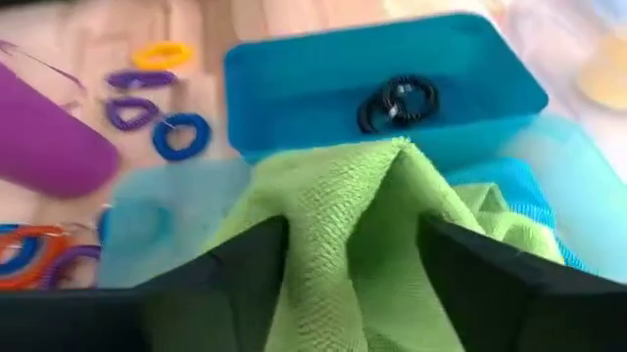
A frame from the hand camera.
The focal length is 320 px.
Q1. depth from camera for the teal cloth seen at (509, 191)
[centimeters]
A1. About 19.9 centimeters

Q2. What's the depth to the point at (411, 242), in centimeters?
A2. About 11.4 centimeters

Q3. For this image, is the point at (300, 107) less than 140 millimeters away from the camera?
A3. No

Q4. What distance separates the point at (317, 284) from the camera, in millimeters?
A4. About 89 millimeters

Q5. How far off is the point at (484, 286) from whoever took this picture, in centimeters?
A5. About 6.9 centimeters

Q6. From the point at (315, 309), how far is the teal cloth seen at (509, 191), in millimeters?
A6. About 167 millimeters

